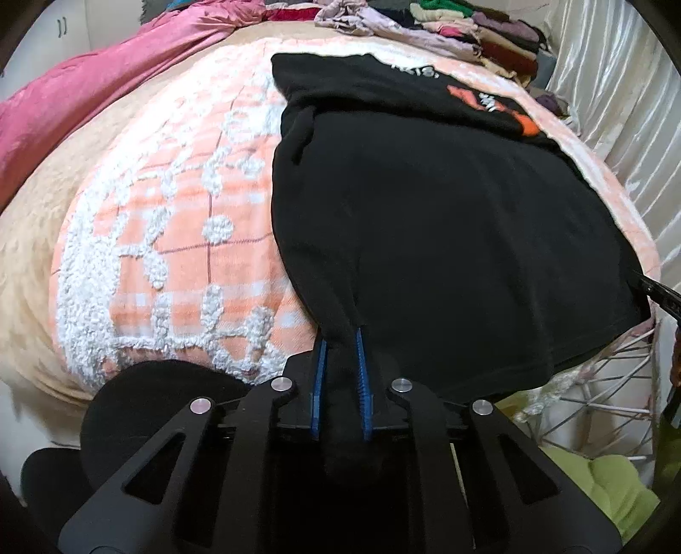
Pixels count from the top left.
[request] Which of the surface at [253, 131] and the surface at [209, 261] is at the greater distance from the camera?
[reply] The surface at [253, 131].
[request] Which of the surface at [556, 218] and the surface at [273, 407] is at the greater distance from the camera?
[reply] The surface at [556, 218].
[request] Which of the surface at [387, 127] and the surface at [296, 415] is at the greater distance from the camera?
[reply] The surface at [387, 127].
